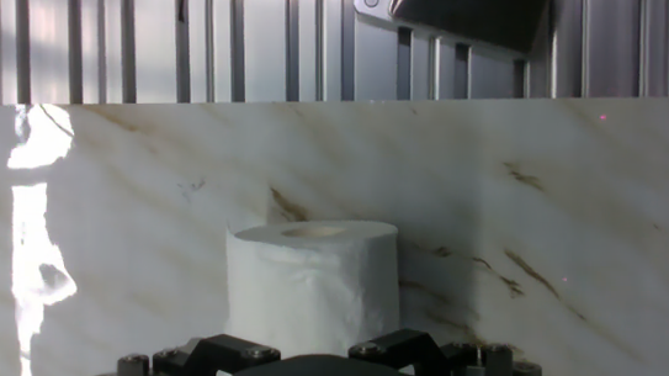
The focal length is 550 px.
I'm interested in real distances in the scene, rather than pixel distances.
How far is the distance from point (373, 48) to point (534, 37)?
0.353 ft

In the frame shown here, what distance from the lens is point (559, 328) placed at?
398 mm

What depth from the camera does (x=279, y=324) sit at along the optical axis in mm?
310

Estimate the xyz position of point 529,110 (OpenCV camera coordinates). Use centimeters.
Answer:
(13.5, -5.4, 39.0)

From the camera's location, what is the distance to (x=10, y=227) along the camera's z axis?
41.2 cm

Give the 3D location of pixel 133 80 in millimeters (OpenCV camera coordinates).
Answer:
(-147, -78, 405)

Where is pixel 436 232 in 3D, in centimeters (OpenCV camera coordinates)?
(7.3, 3.2, 39.8)

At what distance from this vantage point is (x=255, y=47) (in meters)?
0.399

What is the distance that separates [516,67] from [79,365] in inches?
15.20

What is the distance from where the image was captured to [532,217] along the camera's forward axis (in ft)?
1.293

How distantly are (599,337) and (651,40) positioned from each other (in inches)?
8.23

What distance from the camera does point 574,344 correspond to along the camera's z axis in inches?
15.66

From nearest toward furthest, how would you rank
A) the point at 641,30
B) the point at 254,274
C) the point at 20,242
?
1. the point at 254,274
2. the point at 641,30
3. the point at 20,242

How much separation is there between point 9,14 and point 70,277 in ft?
0.655

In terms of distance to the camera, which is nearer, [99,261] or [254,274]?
[254,274]

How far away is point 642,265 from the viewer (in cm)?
39.3

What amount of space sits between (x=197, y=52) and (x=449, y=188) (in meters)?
0.205

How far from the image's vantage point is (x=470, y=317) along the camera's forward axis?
0.400 meters

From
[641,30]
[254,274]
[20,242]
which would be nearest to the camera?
[254,274]

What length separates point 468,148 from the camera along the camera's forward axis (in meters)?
0.394

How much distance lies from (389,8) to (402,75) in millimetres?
48

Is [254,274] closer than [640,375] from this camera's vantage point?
Yes
